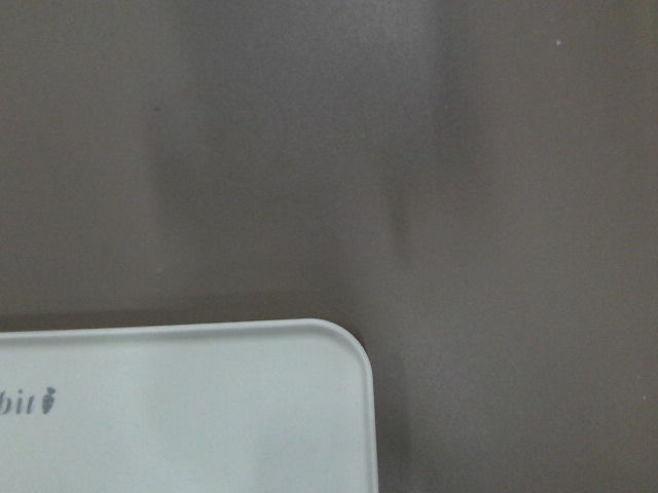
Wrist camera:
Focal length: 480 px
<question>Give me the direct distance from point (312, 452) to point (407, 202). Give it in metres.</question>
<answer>approximately 0.155 metres</answer>
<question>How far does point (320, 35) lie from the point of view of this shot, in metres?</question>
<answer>approximately 0.265 metres</answer>
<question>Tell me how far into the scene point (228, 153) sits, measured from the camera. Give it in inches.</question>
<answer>approximately 10.8 inches</answer>
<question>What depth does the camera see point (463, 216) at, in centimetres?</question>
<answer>approximately 26.8 centimetres</answer>
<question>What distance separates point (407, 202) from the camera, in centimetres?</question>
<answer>approximately 26.9 centimetres</answer>
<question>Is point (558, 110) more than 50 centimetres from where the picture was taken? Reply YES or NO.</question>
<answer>NO</answer>
